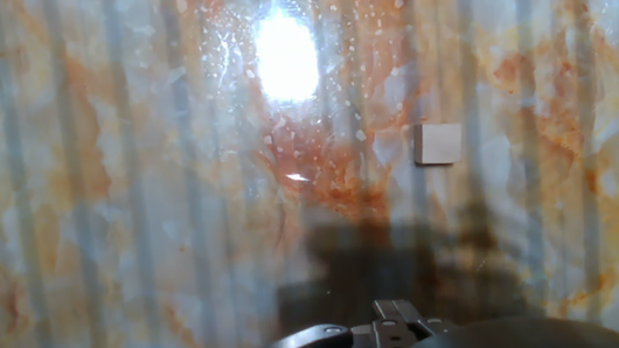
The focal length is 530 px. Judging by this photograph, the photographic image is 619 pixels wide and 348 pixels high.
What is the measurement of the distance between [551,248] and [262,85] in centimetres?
26.9

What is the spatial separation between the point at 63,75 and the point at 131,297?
18.3 centimetres

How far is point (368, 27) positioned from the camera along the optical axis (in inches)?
16.34

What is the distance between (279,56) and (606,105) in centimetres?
26.1

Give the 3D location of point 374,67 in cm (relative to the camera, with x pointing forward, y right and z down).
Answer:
(41.8, 5.1, -8.4)

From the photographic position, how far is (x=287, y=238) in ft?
1.401

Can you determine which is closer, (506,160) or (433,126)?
(433,126)

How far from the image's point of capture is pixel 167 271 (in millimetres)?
427

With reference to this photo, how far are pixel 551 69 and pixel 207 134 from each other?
0.276 meters

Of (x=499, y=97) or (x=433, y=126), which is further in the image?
(x=499, y=97)

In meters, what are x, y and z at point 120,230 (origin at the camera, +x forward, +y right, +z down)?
(0.423, -0.152, 0.046)

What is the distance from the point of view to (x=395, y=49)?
0.417 metres

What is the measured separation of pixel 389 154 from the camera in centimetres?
42.4

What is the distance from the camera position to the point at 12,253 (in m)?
0.422

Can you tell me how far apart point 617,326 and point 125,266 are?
408 mm

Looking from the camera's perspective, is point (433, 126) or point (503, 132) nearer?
point (433, 126)

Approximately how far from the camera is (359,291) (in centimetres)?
43.2

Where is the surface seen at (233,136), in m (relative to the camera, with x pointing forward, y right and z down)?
(0.420, -0.061, -0.030)

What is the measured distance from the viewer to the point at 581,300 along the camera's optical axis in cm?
43.7

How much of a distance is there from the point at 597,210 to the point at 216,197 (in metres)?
0.308

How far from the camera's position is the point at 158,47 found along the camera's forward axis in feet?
1.354
